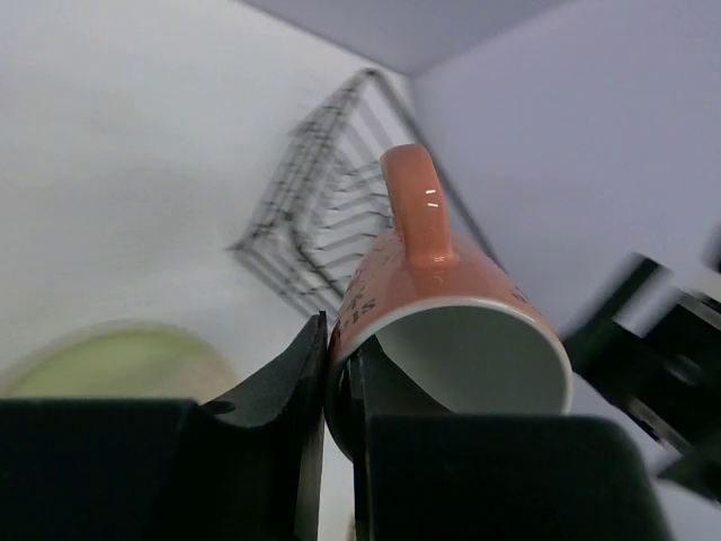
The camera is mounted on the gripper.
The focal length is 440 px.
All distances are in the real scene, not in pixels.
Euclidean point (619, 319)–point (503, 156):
47.5 centimetres.
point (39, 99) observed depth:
31.0 centimetres.
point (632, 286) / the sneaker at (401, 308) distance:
No sneaker visible.
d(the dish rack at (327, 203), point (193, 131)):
19.2 centimetres.
